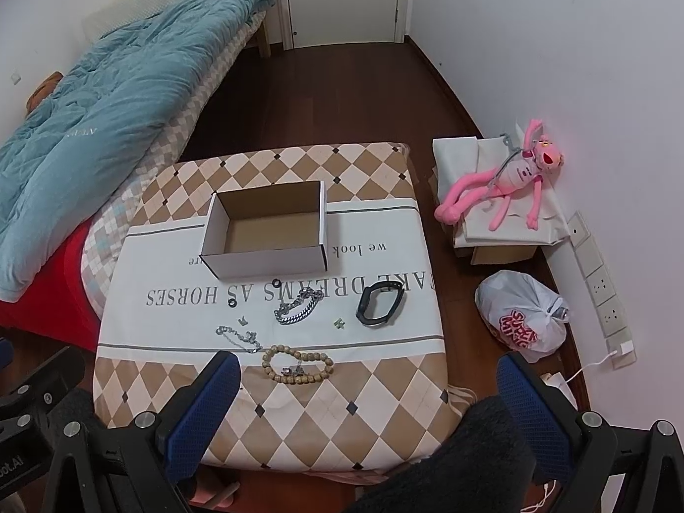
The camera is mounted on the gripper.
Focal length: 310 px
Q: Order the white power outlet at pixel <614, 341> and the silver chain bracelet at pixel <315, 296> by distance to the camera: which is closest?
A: the silver chain bracelet
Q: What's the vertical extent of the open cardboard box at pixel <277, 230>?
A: 2.7 inches
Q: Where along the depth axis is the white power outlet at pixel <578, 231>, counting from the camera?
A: 27.9 inches
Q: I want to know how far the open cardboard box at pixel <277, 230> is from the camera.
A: 19.0 inches
